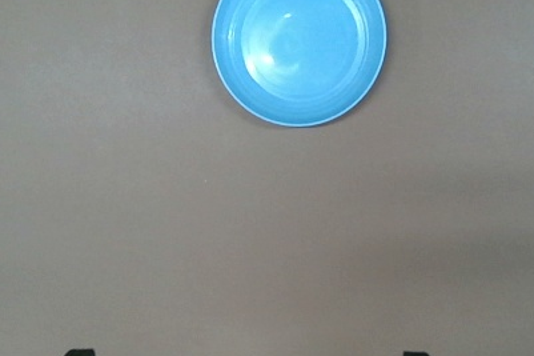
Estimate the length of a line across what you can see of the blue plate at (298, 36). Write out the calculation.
True size: about 20.2 cm
Opposite edges: (211, 38), (388, 38)
Size in the image = 388 - 211 = 177 px
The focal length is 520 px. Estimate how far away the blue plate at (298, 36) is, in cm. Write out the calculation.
Depth = focal length * true size / size in the image = 520 * 20.2 / 177 = 59.3 cm
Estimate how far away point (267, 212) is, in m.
0.639
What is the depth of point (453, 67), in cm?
60.6
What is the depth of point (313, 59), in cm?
60.7
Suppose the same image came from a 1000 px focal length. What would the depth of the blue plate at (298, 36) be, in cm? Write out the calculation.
Depth = focal length * true size / size in the image = 1000 * 20.2 / 177 = 114.1 cm
